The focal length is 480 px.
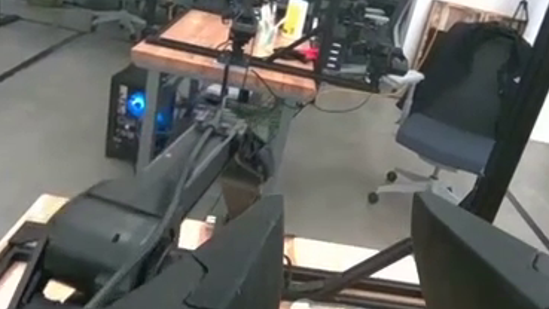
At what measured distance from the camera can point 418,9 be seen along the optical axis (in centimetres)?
473.9

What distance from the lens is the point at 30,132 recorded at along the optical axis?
2901 mm

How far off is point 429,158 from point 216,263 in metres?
2.577

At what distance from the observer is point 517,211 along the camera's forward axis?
3.173 m

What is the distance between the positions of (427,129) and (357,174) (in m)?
0.676

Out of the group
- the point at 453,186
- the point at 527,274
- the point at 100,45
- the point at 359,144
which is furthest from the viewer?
the point at 100,45

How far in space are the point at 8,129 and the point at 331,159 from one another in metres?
1.989

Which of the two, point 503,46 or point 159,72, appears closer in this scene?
point 159,72

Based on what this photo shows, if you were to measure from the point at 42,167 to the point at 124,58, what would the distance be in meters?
1.928

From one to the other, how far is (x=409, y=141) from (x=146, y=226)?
242.1 cm

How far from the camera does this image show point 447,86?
2718 mm

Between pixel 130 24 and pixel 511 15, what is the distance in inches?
146.80

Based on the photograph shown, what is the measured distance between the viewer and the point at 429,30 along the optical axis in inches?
189.53

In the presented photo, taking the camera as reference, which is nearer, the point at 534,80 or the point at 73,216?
the point at 73,216

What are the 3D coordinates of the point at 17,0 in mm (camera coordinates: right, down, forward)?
(-2513, -1515, 4811)

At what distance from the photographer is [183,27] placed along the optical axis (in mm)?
2356

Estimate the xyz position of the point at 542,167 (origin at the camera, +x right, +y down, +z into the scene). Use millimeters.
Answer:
(2290, 109, 3957)

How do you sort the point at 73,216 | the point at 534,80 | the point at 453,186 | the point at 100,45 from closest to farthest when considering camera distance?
the point at 73,216 → the point at 534,80 → the point at 453,186 → the point at 100,45

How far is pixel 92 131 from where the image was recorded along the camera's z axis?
3.059 m

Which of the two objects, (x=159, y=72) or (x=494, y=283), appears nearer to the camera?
(x=494, y=283)

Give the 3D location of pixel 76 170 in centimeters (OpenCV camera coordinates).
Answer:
(-105.2, 7.9, 266.3)

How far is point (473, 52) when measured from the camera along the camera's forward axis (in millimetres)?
2648

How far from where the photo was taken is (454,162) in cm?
245.6
